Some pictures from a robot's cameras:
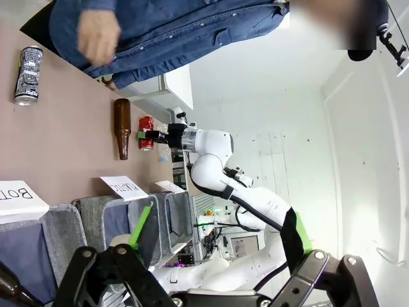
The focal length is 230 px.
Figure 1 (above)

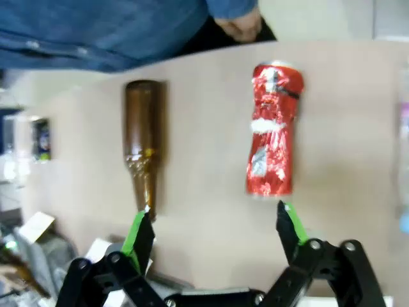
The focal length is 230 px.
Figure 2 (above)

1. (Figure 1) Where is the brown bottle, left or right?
Left.
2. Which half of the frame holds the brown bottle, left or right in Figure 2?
Left.
